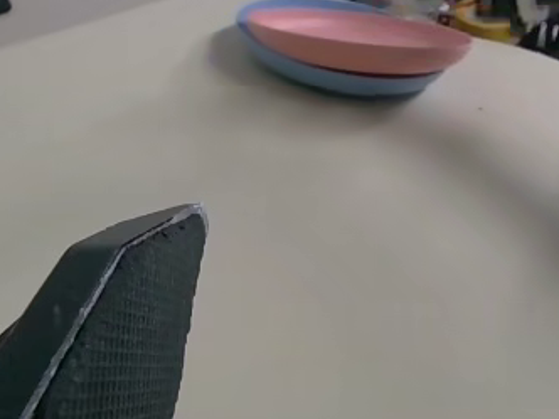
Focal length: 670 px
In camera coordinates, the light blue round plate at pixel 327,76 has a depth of 497mm.
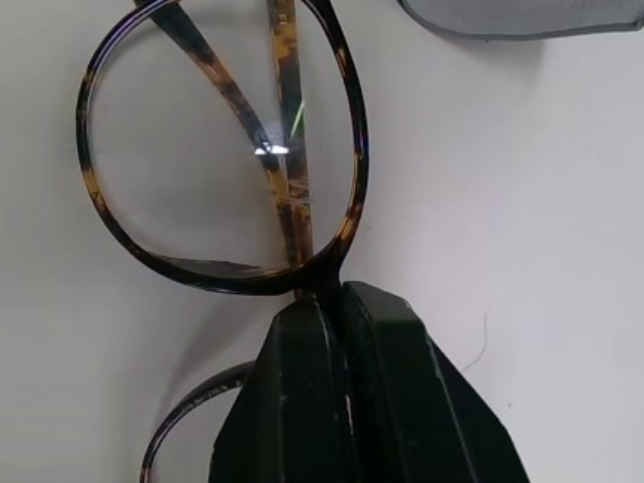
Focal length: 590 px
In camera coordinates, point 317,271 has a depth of 102mm.
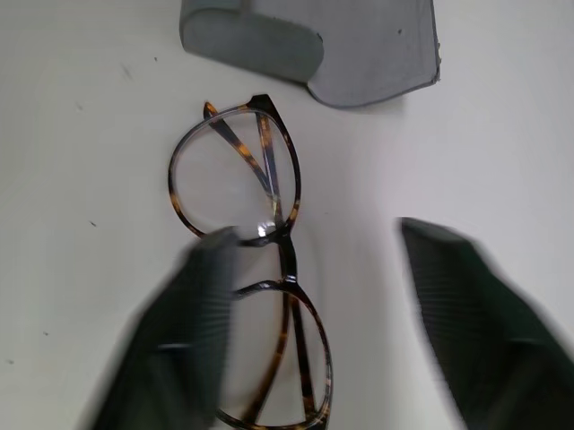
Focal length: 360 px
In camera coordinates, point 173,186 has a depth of 131mm.
